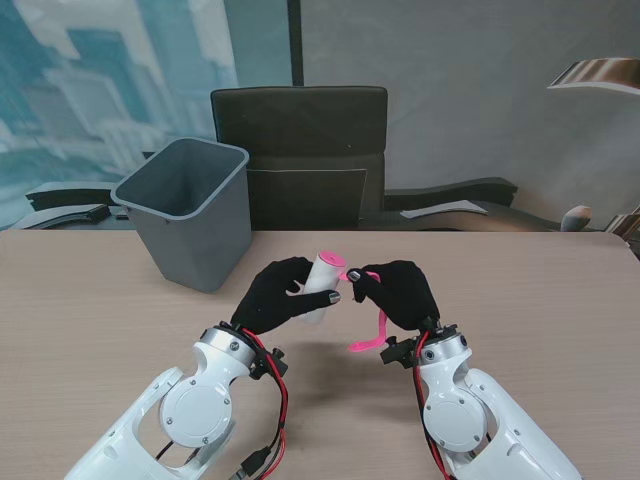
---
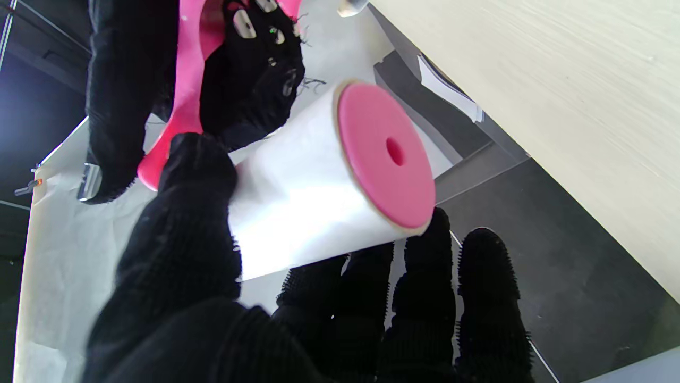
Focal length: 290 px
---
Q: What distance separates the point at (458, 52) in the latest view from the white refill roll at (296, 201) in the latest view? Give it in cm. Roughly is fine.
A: 45cm
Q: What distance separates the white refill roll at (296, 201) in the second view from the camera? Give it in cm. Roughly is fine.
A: 9cm
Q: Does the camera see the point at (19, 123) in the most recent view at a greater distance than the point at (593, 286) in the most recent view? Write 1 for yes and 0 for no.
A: 1
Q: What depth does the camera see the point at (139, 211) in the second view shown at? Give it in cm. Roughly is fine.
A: 75cm
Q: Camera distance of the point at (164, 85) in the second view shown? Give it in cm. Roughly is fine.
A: 14cm
